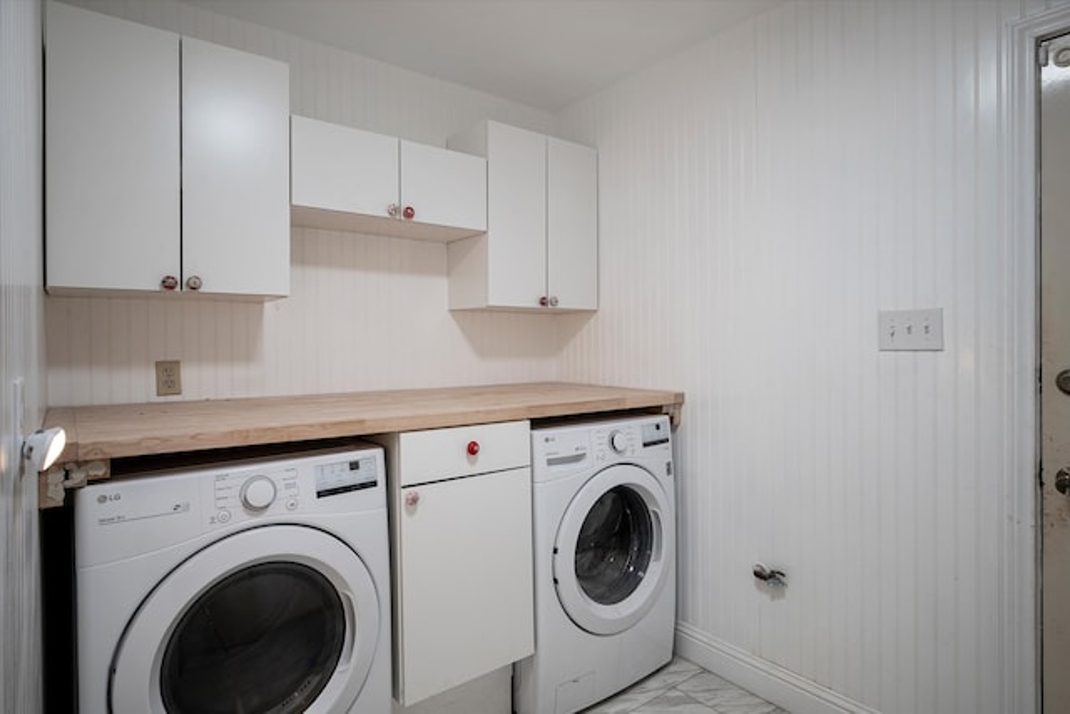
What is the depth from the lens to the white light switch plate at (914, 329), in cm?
162.9
